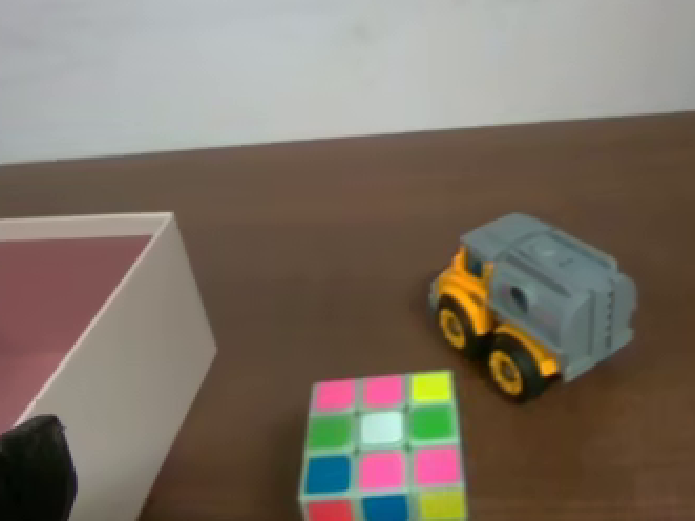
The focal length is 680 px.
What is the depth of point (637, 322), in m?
0.370
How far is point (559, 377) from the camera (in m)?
0.318
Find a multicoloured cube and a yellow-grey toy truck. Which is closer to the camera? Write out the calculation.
Multicoloured cube: pixel (385, 471), depth ≈ 23.4 cm
Yellow-grey toy truck: pixel (534, 299), depth ≈ 30.3 cm
Compare the depths: 23.4 < 30.3
Closer to the camera: multicoloured cube
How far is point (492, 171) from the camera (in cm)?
54.5
